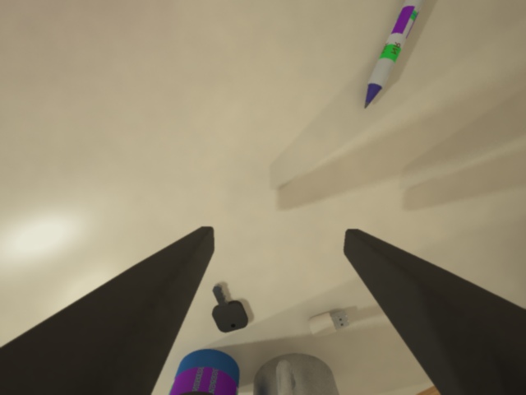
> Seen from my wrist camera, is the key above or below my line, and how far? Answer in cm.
Down by 7.6 cm.
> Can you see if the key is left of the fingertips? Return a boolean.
True
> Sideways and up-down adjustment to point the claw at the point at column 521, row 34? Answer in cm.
Right by 14.3 cm and up by 11.8 cm.
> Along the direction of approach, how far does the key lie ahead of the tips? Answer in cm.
2.8 cm.
